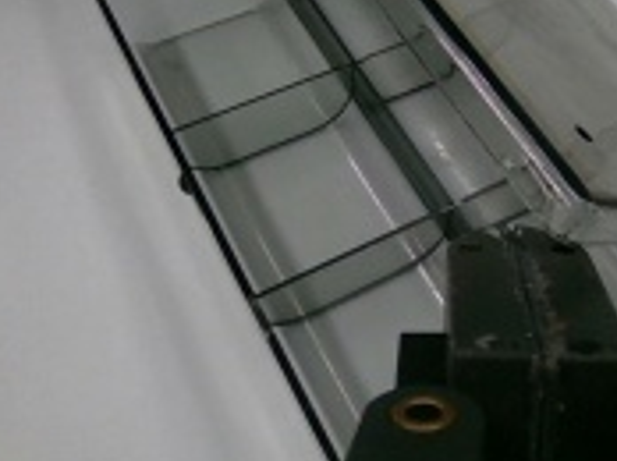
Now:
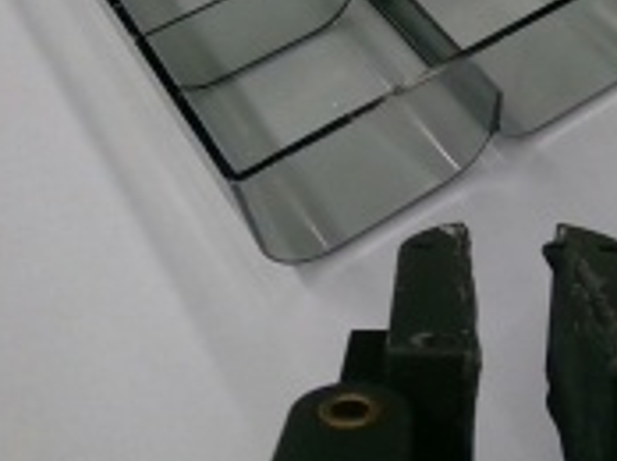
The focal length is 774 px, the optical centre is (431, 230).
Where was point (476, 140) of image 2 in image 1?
hidden
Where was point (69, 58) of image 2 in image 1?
[170, 269]
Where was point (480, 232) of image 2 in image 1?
out of view
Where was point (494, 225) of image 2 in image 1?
out of view
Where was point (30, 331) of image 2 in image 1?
out of view
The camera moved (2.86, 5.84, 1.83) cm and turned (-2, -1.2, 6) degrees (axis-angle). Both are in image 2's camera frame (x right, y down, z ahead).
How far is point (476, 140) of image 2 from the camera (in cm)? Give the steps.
Same point in image 1: hidden, so can't triangulate
Depth by eye ≈ 17.6 cm
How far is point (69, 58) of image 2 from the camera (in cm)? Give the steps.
Same point in image 1: (170, 269)
Lens distortion: small
Without the rotation = (170, 269) rotated by (2, 1.2, -6) degrees = (192, 268)
Shift in y = 268 − 58 = 210 px
Pixels from centre = 268 − 230 = 38 px
Depth = (focal length × move down − pixels from centre × move ahead) ÷ shift = (774 × 5.84 − 38 × 1.83) ÷ 210 = (4520.16 − 69.54) ÷ 210 = 4450.62 ÷ 210 = 21.2 cm
